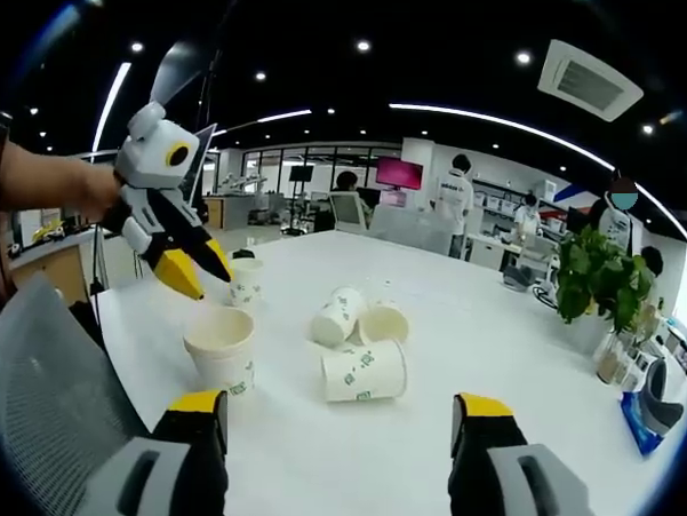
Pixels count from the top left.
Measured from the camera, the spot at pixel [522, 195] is 380.8 cm away.
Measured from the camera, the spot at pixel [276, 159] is 525.6 cm away.
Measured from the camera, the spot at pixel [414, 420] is 21.7 cm away.
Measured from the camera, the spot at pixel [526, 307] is 59.5 cm away.
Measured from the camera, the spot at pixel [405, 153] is 457.7 cm away.
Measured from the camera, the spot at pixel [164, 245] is 16.7 cm away.
